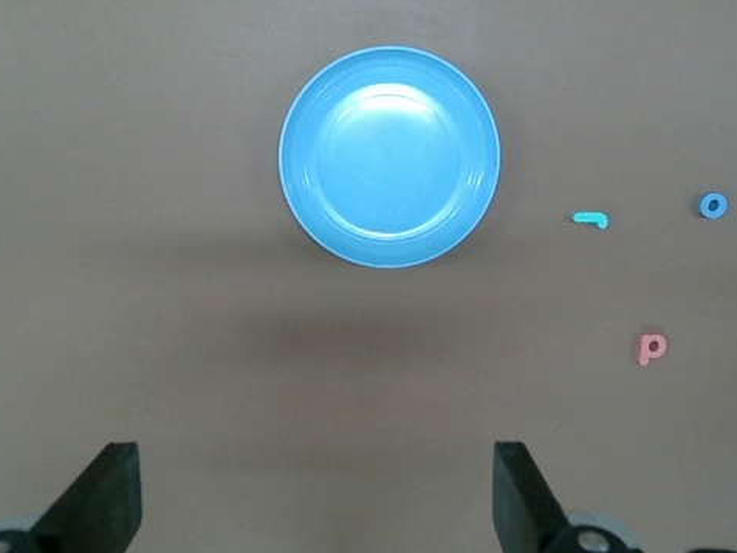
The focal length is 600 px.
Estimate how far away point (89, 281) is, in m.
0.58
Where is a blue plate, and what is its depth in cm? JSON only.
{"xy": [390, 140], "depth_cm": 54.7}
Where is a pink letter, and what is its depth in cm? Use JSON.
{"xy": [652, 349], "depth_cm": 59.4}
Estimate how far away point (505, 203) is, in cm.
56.8
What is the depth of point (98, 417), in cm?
60.1
